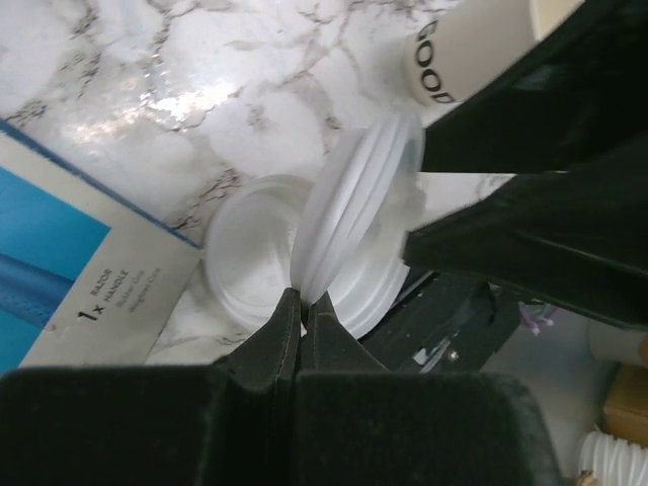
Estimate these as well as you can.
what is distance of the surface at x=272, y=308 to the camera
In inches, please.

9.8 in

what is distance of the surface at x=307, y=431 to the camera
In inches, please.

1.2 in

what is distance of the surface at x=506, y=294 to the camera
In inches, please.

17.3 in

